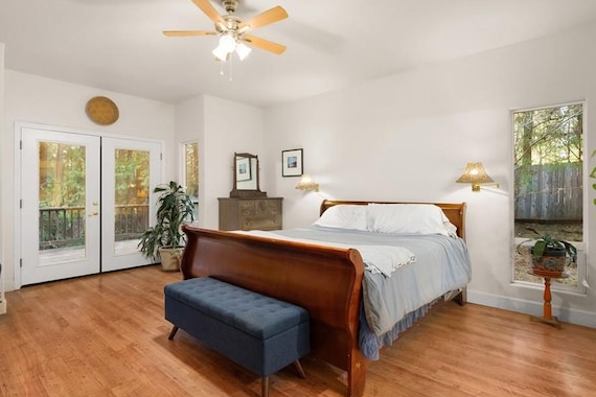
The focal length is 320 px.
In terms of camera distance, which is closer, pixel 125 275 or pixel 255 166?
pixel 125 275

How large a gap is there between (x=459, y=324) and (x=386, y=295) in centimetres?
152

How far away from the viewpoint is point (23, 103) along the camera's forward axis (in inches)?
150

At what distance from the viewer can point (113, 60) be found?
11.3 feet

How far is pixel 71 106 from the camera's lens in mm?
4208

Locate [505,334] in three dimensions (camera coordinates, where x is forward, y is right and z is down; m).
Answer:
(2.75, 1.74, 1.14)

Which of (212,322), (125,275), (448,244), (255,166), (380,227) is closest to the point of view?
(212,322)

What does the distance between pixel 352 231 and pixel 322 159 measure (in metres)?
1.42

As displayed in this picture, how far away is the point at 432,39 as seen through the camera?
3.10 m

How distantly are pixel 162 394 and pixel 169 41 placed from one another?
2.98 metres

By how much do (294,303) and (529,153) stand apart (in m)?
2.92

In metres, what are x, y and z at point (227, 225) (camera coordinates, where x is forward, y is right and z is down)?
(4.66, -1.05, 0.39)

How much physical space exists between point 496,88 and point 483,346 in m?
2.50

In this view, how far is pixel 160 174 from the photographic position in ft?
17.0

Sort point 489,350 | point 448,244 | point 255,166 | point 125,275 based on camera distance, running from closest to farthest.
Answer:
point 489,350 → point 448,244 → point 125,275 → point 255,166

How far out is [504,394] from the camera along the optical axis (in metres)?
1.95

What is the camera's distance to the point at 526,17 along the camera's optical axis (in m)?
2.75

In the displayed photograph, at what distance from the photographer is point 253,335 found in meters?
1.81

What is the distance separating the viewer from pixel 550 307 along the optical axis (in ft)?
9.71

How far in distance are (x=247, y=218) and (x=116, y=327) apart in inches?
87.4

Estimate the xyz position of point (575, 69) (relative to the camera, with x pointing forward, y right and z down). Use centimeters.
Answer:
(299, 252, -118)

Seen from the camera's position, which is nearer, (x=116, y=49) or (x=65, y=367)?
(x=65, y=367)

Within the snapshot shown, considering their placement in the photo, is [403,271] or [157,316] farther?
[157,316]
